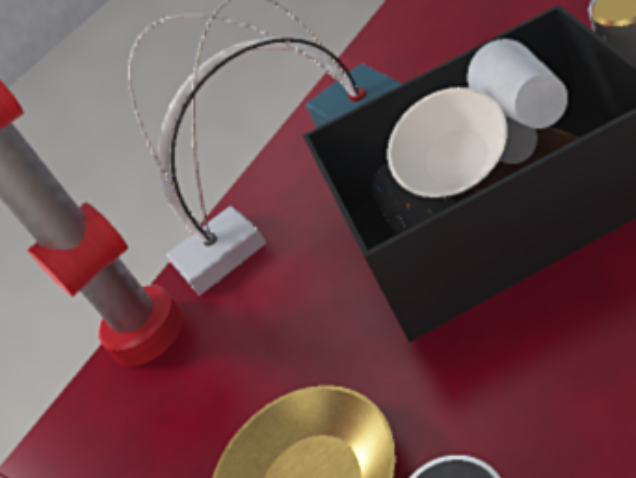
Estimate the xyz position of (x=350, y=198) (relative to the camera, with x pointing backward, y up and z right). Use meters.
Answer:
(-0.912, 0.045, 0.036)

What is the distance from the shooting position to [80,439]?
861mm

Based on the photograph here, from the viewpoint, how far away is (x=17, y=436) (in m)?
2.263

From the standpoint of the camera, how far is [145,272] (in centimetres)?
251.0

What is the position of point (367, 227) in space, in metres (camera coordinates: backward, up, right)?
(-0.898, 0.013, 0.053)

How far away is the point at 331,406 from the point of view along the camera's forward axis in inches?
29.41

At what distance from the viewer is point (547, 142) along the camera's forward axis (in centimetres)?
84.5

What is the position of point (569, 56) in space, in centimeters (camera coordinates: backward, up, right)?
(-87.3, 19.6, 27.2)

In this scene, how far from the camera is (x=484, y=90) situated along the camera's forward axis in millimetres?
775

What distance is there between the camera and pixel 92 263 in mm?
813

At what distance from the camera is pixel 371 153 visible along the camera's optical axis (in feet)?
2.897

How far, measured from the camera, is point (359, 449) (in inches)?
28.34
